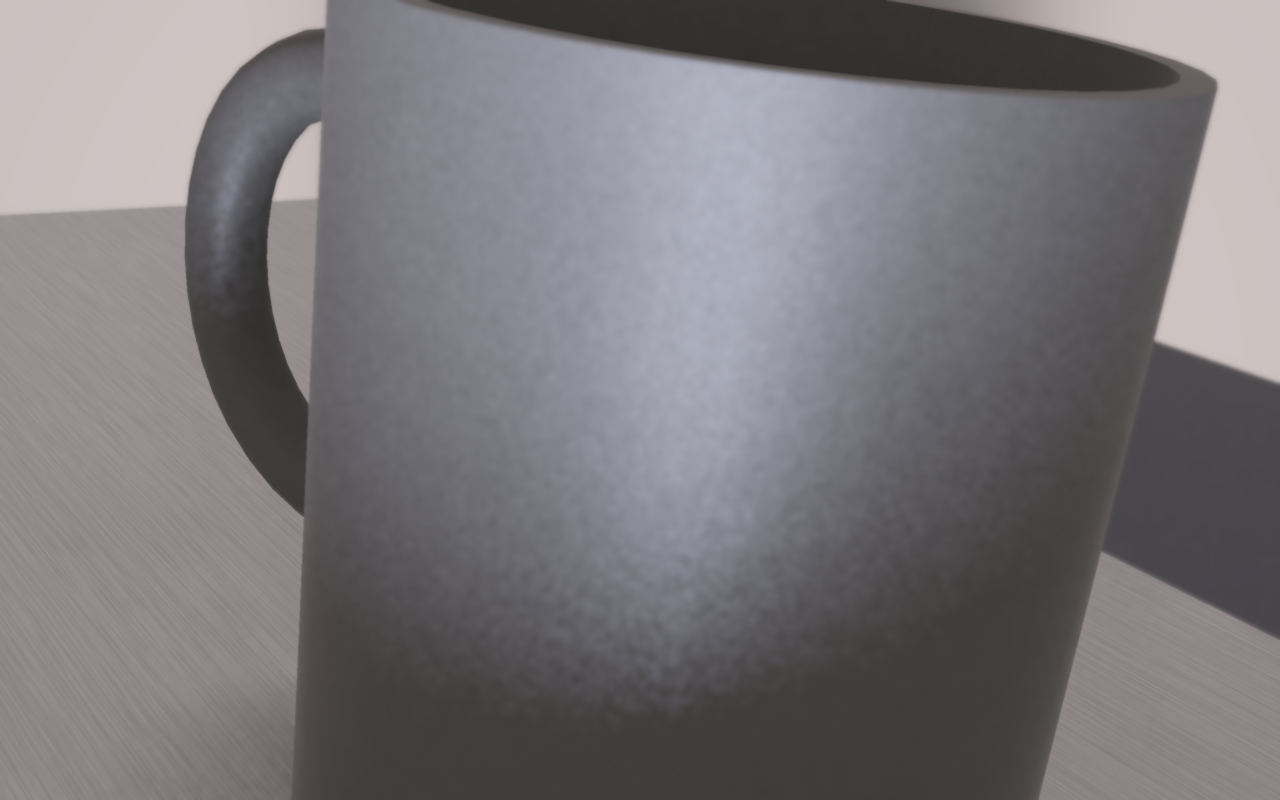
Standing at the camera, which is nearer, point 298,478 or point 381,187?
point 381,187

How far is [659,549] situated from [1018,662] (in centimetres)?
3.5

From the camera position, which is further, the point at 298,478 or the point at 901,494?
the point at 298,478

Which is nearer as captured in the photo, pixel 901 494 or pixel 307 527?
pixel 901 494

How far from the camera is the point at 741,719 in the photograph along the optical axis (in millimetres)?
114

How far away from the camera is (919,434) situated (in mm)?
107

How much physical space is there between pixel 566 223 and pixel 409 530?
0.030 meters

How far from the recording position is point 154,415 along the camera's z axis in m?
0.246

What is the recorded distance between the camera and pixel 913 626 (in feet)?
0.374

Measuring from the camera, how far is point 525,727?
11.7 cm

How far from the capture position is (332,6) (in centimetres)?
12.0

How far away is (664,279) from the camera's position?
0.102 metres

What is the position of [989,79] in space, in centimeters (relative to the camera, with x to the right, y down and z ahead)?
(3.7, -3.4, 15.8)

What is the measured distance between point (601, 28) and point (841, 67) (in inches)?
1.07

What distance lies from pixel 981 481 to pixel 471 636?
0.041 metres

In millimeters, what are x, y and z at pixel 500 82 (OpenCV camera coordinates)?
(-10, -22, 103)

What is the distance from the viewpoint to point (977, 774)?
4.92 inches

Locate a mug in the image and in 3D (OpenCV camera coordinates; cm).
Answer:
(693, 385), at (0.4, -0.1, 10.4)
